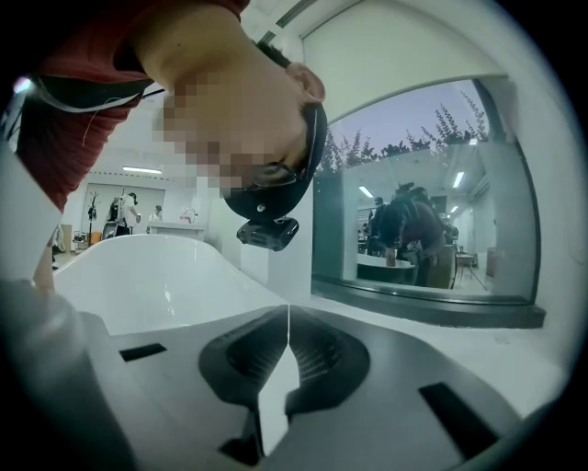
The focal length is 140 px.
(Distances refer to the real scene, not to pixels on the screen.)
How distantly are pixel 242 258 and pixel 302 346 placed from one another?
432mm

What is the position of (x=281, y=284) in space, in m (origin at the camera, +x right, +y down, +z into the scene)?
(-0.031, 0.152, 0.429)

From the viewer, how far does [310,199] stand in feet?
1.75

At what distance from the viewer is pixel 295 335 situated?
0.09m

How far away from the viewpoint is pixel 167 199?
359.7cm

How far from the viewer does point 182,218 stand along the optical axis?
2.27 metres

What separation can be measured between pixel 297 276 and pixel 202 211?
6.054ft

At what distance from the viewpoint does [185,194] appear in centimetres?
395.8

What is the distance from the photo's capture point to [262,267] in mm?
384

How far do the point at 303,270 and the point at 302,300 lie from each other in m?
0.12

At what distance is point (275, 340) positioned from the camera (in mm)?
84

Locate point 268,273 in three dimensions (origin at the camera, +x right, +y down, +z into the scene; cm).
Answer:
(-6.6, 10.7, 39.7)

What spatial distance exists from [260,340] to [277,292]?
1.186 ft

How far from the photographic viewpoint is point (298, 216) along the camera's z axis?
48.2cm

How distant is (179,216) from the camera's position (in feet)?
7.52

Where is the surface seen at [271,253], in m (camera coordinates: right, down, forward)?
(-0.059, 0.048, 0.404)
